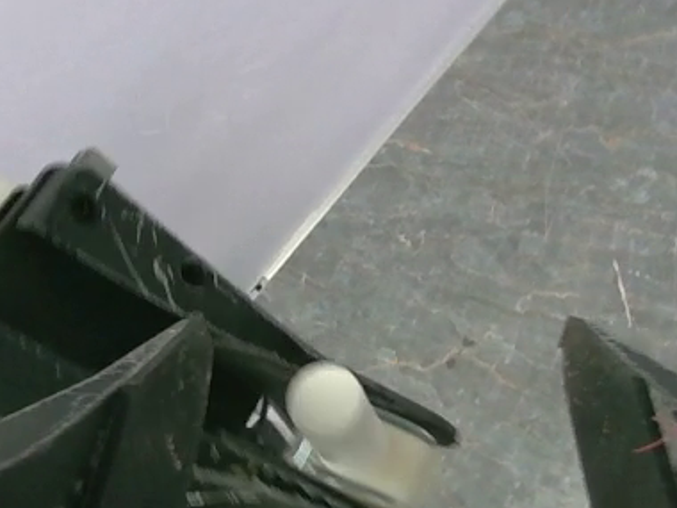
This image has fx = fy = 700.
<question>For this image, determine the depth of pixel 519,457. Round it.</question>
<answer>24 inches, roughly.</answer>
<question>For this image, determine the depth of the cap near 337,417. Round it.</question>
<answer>6 inches, roughly.</answer>
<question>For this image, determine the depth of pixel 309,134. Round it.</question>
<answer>36 inches, roughly.</answer>
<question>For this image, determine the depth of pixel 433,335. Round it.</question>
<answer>28 inches, roughly.</answer>
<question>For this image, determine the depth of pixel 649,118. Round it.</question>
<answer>27 inches, roughly.</answer>
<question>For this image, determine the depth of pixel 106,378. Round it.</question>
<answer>4 inches, roughly.</answer>
